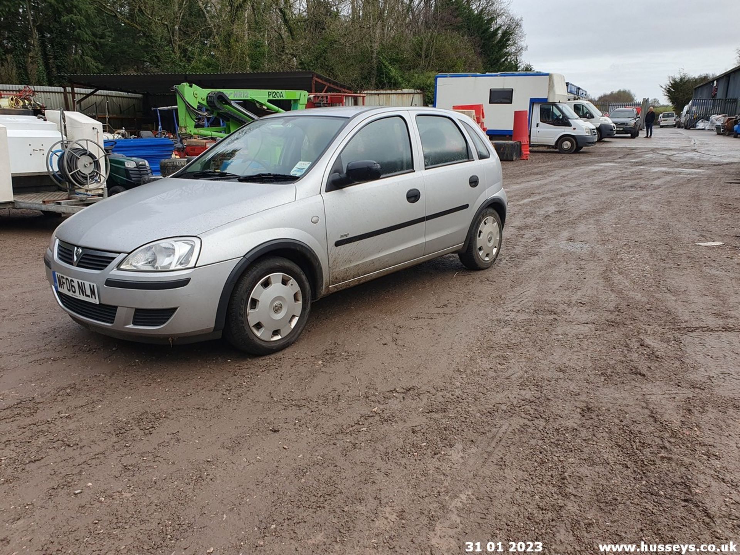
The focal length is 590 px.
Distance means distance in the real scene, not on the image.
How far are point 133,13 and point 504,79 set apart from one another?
19.4 m

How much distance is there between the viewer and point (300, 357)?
4293 mm

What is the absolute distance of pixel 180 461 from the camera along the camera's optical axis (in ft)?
9.99

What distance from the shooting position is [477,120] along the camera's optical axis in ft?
70.7

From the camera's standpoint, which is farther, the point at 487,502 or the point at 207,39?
the point at 207,39

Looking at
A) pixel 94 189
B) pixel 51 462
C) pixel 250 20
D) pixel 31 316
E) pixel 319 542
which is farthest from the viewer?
pixel 250 20

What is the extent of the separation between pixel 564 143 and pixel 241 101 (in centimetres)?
1447

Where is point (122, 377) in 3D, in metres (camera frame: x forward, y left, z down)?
(3.95, 1.65, 0.67)

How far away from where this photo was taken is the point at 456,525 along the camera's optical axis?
260cm

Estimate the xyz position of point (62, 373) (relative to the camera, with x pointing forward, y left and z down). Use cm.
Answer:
(400, 208, 65)

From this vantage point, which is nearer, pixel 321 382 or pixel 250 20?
pixel 321 382

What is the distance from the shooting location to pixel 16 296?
5.65 metres

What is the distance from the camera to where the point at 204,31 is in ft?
97.7

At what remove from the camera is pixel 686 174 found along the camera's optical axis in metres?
16.3

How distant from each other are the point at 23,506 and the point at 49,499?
0.11 metres

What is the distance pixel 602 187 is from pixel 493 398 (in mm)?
11464

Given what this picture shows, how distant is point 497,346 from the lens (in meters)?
4.51

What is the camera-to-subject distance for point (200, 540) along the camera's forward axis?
8.16 feet

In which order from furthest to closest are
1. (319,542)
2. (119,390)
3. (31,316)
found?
(31,316), (119,390), (319,542)

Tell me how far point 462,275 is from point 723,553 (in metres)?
4.19

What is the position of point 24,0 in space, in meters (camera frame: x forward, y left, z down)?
(29.33, 17.12, -13.72)

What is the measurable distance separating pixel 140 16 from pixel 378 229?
97.8 ft

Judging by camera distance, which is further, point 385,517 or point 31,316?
point 31,316
